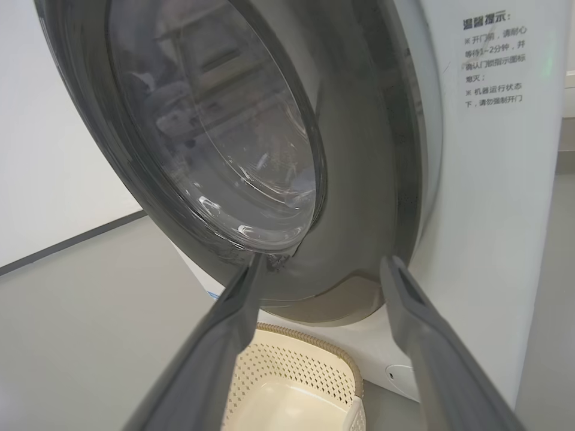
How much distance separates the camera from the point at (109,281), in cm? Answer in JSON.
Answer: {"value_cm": 110.3}
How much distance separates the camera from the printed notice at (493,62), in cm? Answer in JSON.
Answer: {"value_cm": 13.0}
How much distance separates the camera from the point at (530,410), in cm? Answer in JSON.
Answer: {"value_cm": 35.2}
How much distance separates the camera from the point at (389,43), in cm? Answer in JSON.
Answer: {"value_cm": 12.9}
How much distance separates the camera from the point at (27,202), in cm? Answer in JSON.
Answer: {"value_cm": 142.6}
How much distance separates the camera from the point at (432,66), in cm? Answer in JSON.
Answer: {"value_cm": 14.7}
